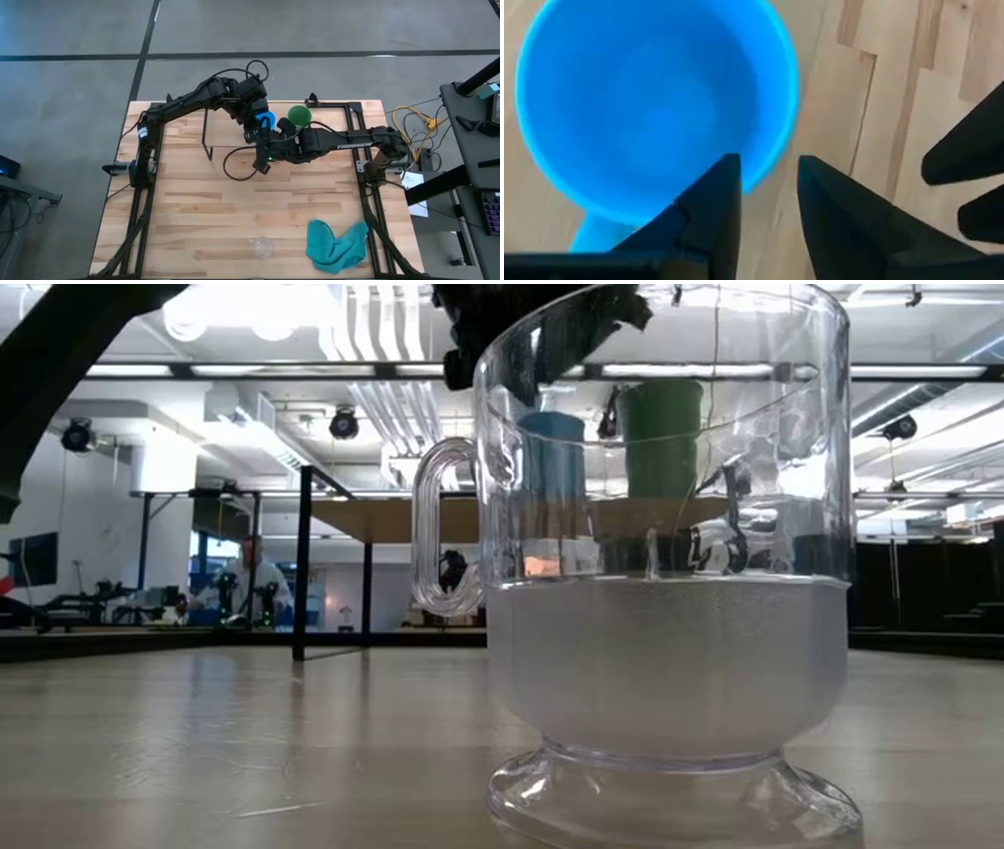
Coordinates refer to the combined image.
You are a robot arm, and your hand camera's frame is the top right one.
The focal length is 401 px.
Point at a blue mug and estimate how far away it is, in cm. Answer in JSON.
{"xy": [654, 92], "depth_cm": 19.2}
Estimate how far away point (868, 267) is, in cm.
6.2
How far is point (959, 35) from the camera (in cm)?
39.6
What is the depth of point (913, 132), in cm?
37.7
